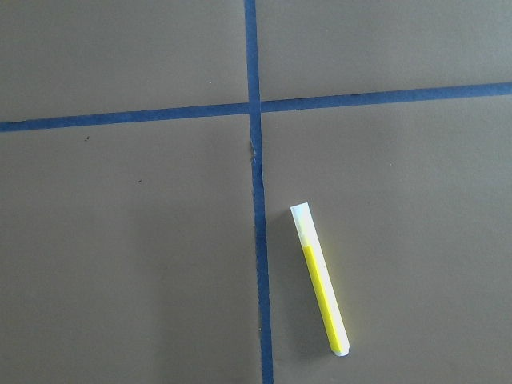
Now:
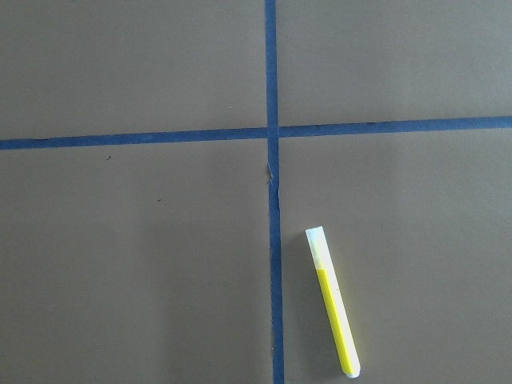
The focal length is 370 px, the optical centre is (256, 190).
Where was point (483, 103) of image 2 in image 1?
[471, 71]
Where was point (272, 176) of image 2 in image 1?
[255, 153]
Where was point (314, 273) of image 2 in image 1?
[299, 250]
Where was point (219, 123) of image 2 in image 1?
[199, 99]
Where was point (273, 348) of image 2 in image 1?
[260, 328]
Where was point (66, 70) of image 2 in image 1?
[39, 49]
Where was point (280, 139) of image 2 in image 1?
[262, 114]
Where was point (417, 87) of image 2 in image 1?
[402, 56]
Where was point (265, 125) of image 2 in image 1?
[246, 100]
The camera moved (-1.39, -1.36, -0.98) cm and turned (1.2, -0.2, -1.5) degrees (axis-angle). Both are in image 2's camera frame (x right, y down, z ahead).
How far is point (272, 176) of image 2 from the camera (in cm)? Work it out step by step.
Same point in image 1: (255, 153)
Lens distortion: small
Without the rotation = (255, 153) rotated by (-1.2, 0.2, 1.5) degrees = (257, 161)
Shift in x = 257 - 272 = -15 px
Pixels from centre = 257 - 256 = 1 px
Depth = (focal length * move right - pixels from centre * move ahead) / shift = (370 * (-1.39) - 1 * (-0.98)) / (-15) = (-514.3 - (-0.98)) / (-15) = -513.32 / (-15) = 34.2 cm
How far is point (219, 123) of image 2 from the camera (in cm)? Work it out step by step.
Same point in image 1: (199, 99)
Lens distortion: small
Without the rotation = (199, 99) rotated by (-1.2, 0.2, 1.5) degrees = (203, 106)
Shift in y = 106 - 123 = -17 px
Pixels from centre = 106 - 190 = -84 px
Depth = (focal length * move down - pixels from centre * move ahead) / shift = (370 * (-1.36) - (-84) * (-0.98)) / (-17) = (-503.2 - 82.32) / (-17) = -585.52 / (-17) = 34.4 cm
